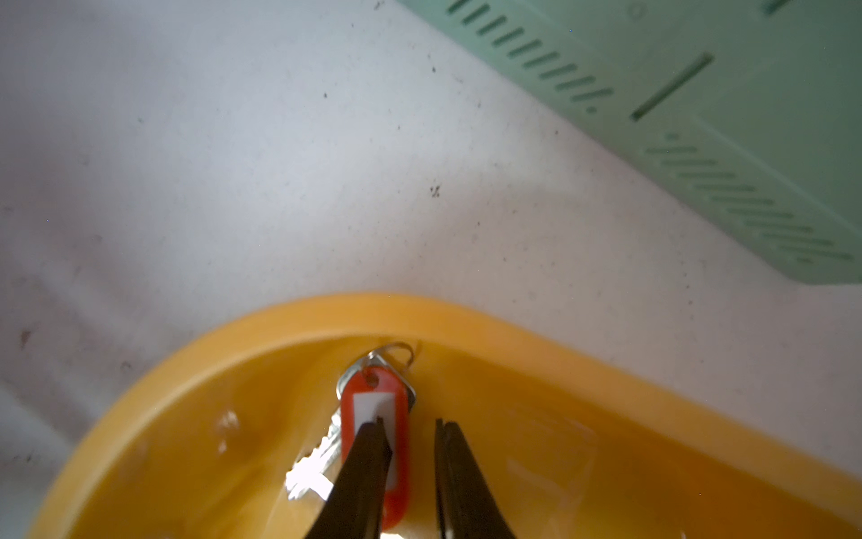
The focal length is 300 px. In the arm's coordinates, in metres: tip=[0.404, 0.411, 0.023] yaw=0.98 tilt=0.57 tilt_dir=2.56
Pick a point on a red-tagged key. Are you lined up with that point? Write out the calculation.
Red-tagged key: at (369, 403)
Where the gripper would land: (418, 432)
Offset right in the picture ≈ -0.015 m
Offset up in the picture ≈ 0.013 m
Picture right, in the arm's axes = (cos(yaw), sin(yaw)) = (cos(0.98), sin(0.98)) = (0.557, 0.830)
Picture up, in the arm's axes = (-sin(yaw), cos(yaw)) = (-0.830, 0.557)
Move = offset right × picture right + offset up × picture up = -0.015 × (0.557, 0.830) + 0.013 × (-0.830, 0.557) = (-0.019, -0.005) m
Target = tip + move = (0.404, 0.411) + (-0.019, -0.005) = (0.385, 0.406) m
Distance to move = √((-0.019)² + (-0.005)²) = 0.01965 m
Lined up (within 0.02 m)? 0.01965 < 0.02, so yes
